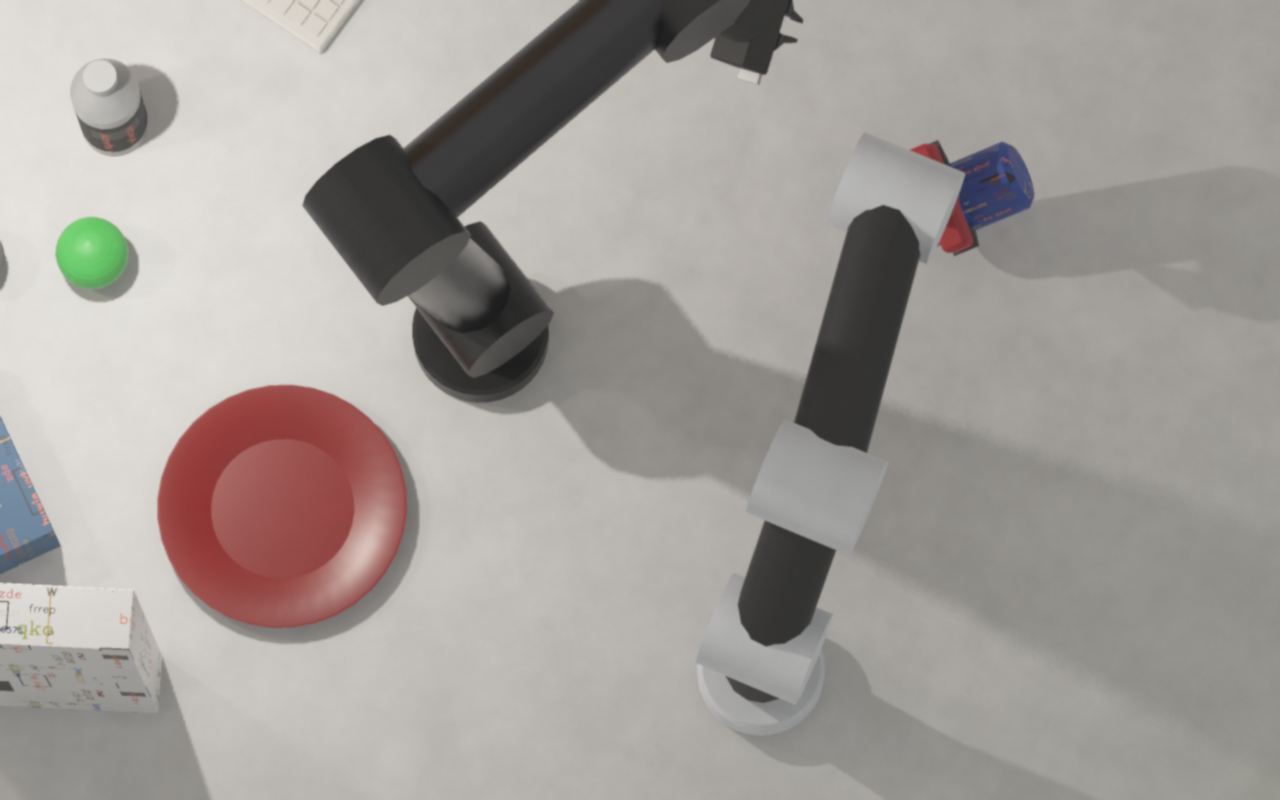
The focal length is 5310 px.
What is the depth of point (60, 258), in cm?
485.4
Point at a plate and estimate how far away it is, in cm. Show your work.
Position in the image: (281, 506)
Opposite edges: (157, 506), (406, 506)
Apparent size = 406 - 157 = 249 px
Real size ≈ 22.7 cm
Depth = focal length × real size / apparent size = 5310 × 22.7 / 249 = 484.1 cm
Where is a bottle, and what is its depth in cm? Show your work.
Position in the image: (109, 107)
Opposite edges: (77, 118), (141, 96)
Apparent size = √((141 - 77)² + (118 - 96)²) = 68 px
Real size ≈ 6.2 cm
Depth = focal length × real size / apparent size = 5310 × 6.2 / 68 = 484.1 cm
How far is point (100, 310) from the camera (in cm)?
489.4
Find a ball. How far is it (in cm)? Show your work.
Position in the image: (91, 252)
Opposite edges: (55, 253), (127, 253)
Apparent size = 127 - 55 = 72 px
Real size ≈ 6.5 cm
Depth = focal length × real size / apparent size = 5310 × 6.5 / 72 = 479.4 cm
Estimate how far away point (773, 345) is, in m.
4.887
